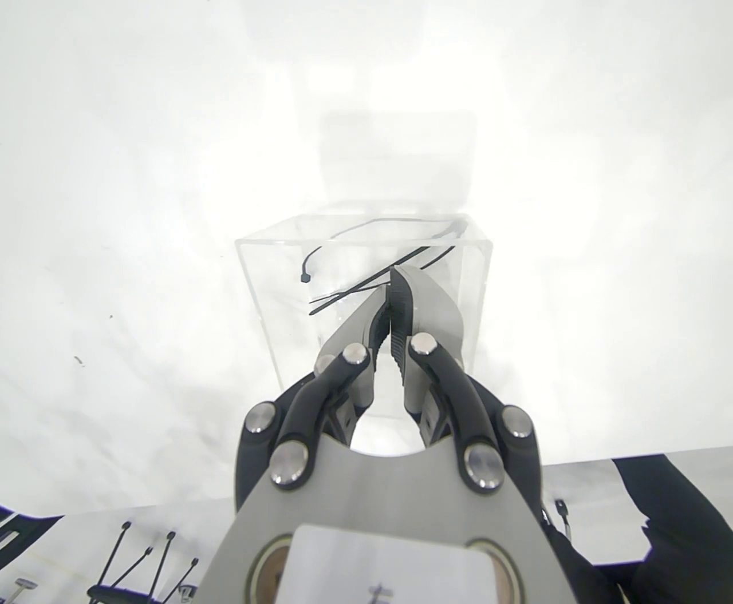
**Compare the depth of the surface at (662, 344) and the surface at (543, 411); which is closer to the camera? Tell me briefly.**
The nearer one is the surface at (662, 344).

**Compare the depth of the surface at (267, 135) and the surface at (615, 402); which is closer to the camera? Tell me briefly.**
The nearer one is the surface at (267, 135).

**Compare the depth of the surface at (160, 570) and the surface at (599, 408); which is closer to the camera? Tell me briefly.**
The nearer one is the surface at (599, 408).

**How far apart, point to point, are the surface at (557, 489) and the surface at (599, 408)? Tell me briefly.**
1624 millimeters

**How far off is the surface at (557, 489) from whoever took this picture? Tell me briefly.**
The surface at (557, 489) sits about 1270 millimeters away.

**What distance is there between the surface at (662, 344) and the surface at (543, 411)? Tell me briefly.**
Around 76 millimeters, point to point.

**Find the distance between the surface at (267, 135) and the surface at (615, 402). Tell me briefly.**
Approximately 245 millimeters.

